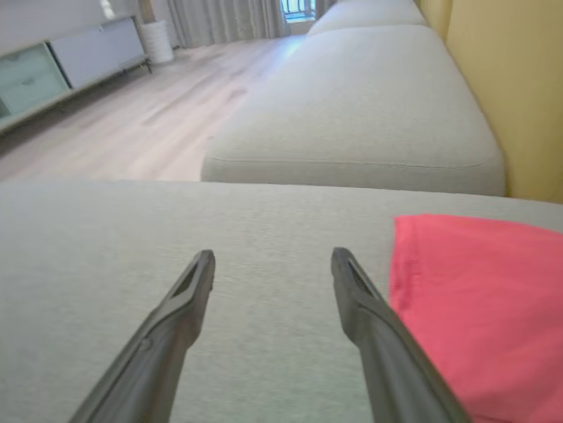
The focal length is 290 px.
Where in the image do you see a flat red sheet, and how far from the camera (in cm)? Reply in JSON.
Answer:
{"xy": [514, 318], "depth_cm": 17.2}

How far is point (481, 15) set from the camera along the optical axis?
0.774 metres

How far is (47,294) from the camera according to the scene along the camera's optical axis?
27.1cm

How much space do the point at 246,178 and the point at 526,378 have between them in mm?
470

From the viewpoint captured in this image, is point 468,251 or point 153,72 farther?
point 153,72

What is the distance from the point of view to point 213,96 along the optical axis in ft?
6.568

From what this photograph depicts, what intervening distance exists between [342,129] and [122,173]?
1.125m

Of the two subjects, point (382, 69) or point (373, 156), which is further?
point (382, 69)

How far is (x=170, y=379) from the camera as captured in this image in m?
0.063

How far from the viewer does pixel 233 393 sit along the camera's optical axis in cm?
18.6

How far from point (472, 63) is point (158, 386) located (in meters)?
0.992

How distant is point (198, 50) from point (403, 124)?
3.547m

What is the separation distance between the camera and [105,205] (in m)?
0.398

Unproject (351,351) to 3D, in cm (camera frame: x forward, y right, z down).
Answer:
(20.2, 5.0, 10.0)

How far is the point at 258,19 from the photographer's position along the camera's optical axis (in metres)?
3.320

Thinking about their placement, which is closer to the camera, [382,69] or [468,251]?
[468,251]

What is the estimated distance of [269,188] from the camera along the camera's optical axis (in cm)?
41.5

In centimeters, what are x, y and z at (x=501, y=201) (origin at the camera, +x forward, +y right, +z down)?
(35.4, 26.4, -1.2)
